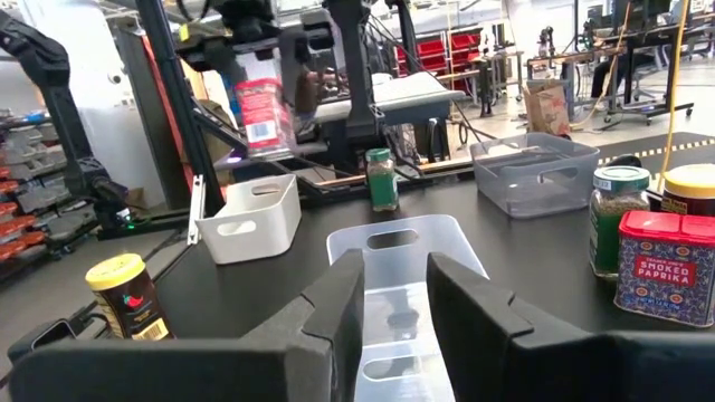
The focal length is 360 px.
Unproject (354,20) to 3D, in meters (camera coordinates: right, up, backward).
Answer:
(-0.013, 0.325, -0.645)

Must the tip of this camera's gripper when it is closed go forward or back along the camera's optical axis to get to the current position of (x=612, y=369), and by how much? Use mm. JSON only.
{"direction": "back", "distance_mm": 71}

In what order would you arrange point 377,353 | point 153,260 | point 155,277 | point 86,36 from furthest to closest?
point 86,36 > point 153,260 > point 155,277 > point 377,353

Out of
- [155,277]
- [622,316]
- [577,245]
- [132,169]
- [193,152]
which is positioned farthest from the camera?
[132,169]

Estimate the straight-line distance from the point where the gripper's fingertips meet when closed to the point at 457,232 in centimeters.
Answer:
26.0

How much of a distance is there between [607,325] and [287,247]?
426mm

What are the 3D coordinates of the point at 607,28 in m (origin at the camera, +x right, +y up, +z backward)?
(2.264, 1.612, -3.325)

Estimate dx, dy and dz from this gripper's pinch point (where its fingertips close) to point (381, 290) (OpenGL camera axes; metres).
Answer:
(0.012, -0.082, -0.309)

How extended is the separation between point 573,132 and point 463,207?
3428 mm

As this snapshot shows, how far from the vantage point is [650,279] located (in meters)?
0.306

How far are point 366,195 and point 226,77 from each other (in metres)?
0.400

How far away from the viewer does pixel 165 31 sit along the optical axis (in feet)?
2.122

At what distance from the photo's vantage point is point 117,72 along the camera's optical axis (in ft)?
10.141

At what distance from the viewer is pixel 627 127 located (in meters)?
3.237

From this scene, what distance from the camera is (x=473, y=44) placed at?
3796mm

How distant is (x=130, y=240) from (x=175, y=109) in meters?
0.325

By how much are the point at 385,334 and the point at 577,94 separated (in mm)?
4322

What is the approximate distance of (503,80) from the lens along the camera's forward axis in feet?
12.663

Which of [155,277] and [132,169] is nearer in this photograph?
[155,277]

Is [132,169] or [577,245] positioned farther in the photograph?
[132,169]

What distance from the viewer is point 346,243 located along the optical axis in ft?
1.331

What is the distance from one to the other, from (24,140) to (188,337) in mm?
3844

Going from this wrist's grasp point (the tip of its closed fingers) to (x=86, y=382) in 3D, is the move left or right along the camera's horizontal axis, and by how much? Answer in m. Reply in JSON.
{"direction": "left", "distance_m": 0.038}

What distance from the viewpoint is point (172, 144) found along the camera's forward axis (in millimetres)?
2751

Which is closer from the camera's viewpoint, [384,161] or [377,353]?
[377,353]

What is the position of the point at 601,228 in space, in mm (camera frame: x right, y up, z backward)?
(241, -26, -363)

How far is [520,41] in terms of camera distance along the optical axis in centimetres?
374.6
